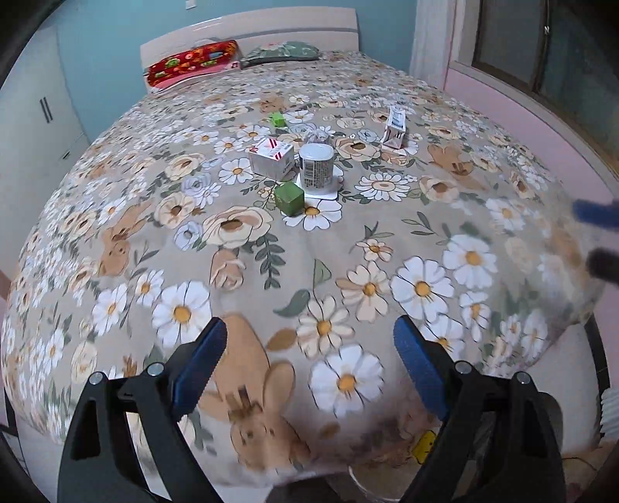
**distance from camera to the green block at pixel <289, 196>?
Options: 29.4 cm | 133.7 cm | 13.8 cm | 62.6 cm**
29.4 cm

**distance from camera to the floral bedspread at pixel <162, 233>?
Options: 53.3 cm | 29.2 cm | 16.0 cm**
29.2 cm

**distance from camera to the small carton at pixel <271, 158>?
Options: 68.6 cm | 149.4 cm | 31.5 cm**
31.5 cm

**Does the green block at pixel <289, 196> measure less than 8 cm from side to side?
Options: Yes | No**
Yes

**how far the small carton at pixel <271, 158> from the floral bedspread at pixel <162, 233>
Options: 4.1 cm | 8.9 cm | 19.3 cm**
19.3 cm

